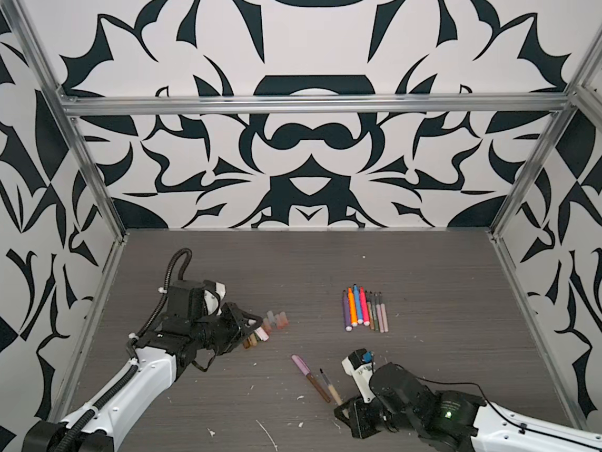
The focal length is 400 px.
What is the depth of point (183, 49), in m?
0.85
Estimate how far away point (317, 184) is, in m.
1.15
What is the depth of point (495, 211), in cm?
122.6
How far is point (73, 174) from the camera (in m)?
1.05
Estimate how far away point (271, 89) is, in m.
0.95
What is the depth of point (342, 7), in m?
0.81
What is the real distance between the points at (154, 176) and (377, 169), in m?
0.63
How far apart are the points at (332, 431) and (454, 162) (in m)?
0.78
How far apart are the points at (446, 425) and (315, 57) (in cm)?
78.5
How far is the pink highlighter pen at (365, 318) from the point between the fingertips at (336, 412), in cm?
29.7
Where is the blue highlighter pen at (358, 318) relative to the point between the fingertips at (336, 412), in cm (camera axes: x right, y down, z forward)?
8.4, -15.6, 23.3
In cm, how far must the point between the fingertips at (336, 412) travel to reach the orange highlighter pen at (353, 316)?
29.3
